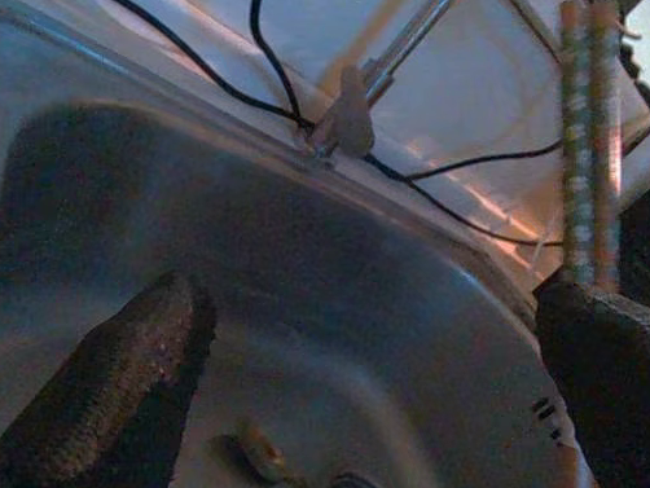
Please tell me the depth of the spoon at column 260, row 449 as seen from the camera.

It's roughly 403 millimetres from the lens.

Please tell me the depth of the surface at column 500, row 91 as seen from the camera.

It's roughly 546 millimetres from the lens.

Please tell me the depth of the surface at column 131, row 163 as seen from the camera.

It's roughly 327 millimetres from the lens.

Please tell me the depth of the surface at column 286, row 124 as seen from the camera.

It's roughly 436 millimetres from the lens.

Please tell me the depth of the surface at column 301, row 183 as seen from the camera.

It's roughly 412 millimetres from the lens.

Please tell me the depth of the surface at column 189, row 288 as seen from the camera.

It's roughly 96 millimetres from the lens.

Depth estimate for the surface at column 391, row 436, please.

It's roughly 526 millimetres from the lens.

